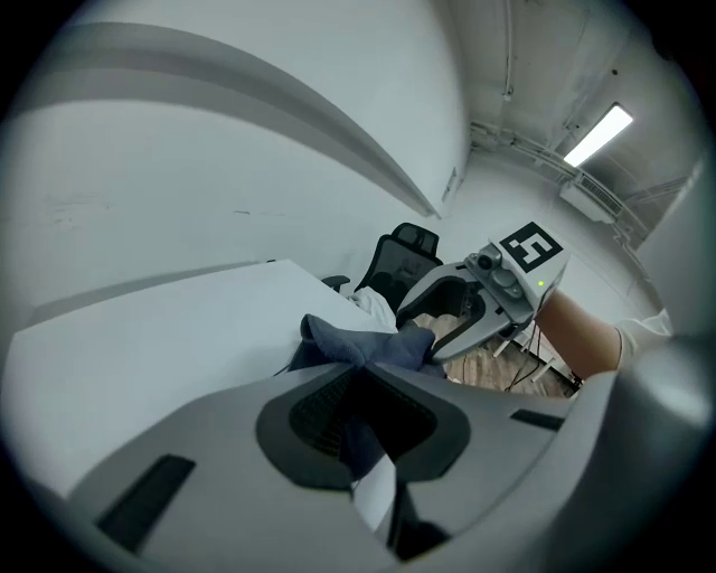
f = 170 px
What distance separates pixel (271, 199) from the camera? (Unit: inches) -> 24.4 in, roughly.
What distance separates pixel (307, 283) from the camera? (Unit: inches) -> 9.9 in, roughly.
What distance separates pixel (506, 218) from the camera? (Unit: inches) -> 87.8 in, roughly.
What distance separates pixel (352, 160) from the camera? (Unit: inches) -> 32.0 in, roughly.
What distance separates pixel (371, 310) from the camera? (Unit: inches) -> 41.6 in, roughly.
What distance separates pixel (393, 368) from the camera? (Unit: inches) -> 3.7 in, roughly.
